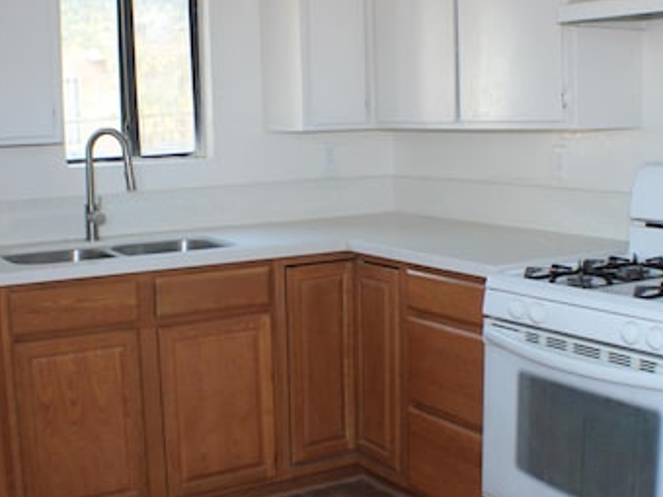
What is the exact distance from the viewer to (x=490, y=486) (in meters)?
2.76

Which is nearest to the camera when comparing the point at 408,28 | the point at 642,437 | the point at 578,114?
the point at 642,437

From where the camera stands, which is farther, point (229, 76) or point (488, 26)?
point (229, 76)

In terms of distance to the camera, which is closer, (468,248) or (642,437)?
(642,437)

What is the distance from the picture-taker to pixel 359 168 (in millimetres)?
4269

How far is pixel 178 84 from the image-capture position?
12.8 feet

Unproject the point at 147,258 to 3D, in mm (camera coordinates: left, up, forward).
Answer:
(579, -30, 3122)

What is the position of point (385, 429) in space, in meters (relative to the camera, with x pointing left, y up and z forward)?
(-0.18, -0.61, 3.41)

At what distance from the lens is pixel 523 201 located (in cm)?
363

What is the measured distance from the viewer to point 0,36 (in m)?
3.15

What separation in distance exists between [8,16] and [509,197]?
73.2 inches

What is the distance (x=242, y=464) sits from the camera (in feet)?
11.1

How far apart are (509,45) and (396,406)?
1.24 m

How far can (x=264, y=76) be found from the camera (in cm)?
398

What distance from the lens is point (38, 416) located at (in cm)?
301

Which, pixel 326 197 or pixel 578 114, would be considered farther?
pixel 326 197

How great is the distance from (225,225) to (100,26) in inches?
35.3

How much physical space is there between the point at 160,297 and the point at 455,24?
1.36 metres

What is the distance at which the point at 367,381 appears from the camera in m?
3.49

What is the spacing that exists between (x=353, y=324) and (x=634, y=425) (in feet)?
4.43

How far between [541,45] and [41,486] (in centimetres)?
204

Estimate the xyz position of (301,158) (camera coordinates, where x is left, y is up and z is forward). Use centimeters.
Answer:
(13, 37, 412)

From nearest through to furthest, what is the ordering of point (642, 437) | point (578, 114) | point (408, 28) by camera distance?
point (642, 437) → point (578, 114) → point (408, 28)
